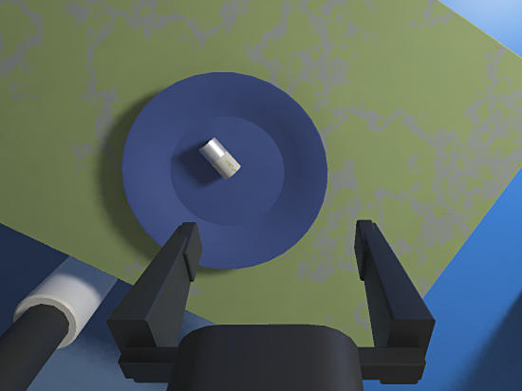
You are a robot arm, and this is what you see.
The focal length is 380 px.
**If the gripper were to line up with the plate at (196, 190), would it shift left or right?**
left

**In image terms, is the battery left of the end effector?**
yes

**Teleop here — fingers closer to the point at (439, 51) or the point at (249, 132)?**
the point at (249, 132)

